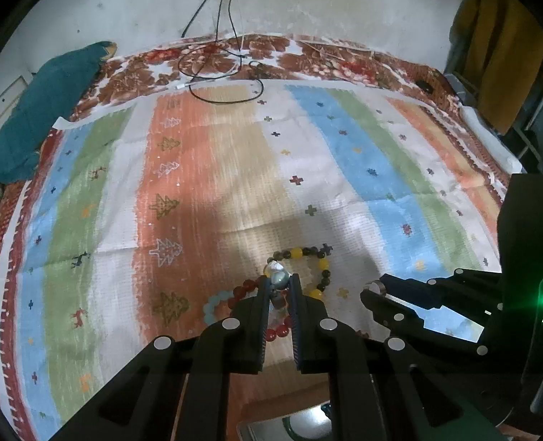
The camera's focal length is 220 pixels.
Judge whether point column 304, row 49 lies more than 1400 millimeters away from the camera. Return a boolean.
false

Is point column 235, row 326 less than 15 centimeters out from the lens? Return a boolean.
true

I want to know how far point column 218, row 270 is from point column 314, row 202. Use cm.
around 15.4 centimeters

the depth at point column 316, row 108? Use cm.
around 44.2 centimeters

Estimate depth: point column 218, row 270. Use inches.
around 9.2 inches

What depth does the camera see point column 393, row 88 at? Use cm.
around 62.4 centimeters

